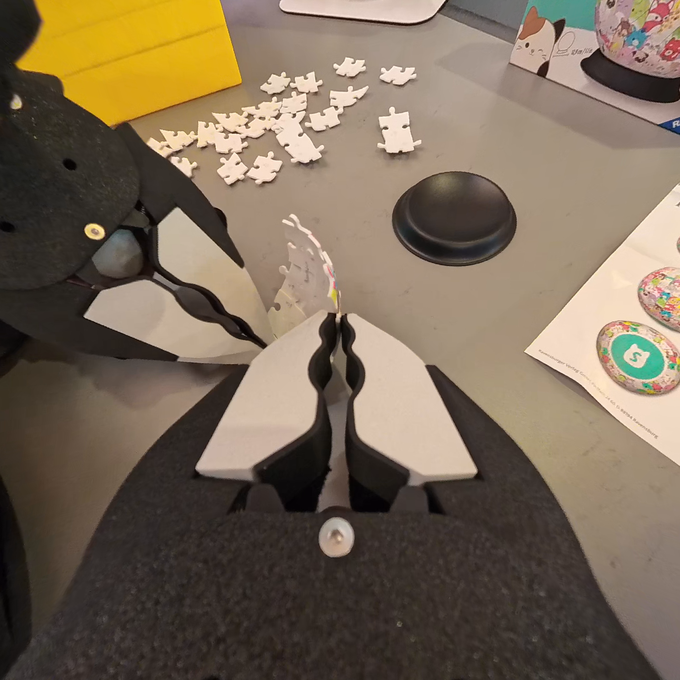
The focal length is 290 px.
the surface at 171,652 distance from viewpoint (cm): 3.8
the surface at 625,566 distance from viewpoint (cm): 13.1
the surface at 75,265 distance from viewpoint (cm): 11.0
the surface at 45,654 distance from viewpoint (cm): 4.0
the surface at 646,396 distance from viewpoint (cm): 15.8
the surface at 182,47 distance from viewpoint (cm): 29.0
